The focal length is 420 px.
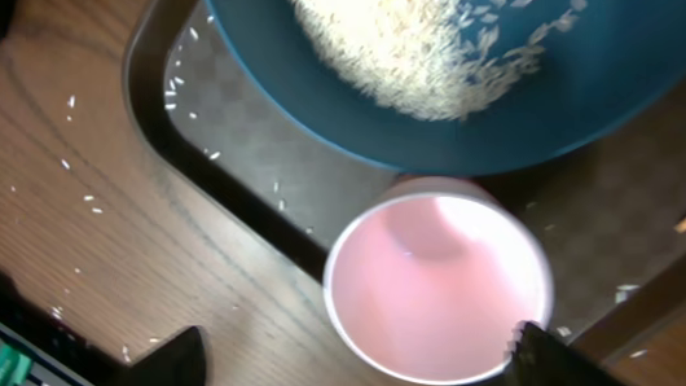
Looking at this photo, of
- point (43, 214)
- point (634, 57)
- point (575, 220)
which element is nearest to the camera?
point (634, 57)

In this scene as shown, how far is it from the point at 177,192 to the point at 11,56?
0.404 feet

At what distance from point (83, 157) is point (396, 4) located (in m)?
0.206

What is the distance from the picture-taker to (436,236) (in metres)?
0.224

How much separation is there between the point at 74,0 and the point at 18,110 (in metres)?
0.079

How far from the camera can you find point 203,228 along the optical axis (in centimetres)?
25.9

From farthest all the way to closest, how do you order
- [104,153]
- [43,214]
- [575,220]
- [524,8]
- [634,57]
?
[43,214]
[104,153]
[575,220]
[524,8]
[634,57]

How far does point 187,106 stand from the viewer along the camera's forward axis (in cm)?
23.5

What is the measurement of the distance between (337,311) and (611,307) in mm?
162

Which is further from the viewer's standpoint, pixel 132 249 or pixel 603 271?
pixel 132 249

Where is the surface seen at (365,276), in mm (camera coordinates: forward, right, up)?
(178, 10, -36)

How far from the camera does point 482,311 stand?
0.583 feet

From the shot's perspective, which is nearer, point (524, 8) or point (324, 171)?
point (524, 8)

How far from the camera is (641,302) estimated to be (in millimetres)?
212

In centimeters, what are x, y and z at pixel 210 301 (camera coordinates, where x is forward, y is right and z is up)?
(27.2, -8.6, -7.0)

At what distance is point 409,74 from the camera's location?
0.664 ft

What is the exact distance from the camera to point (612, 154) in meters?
0.200

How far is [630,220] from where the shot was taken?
8.10 inches

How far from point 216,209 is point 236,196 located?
0.045 feet

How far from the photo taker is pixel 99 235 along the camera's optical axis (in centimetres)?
27.5

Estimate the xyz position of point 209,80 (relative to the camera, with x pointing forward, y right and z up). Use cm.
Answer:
(22.8, -7.2, 6.0)

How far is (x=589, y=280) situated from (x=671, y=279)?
0.125ft

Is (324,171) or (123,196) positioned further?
(123,196)
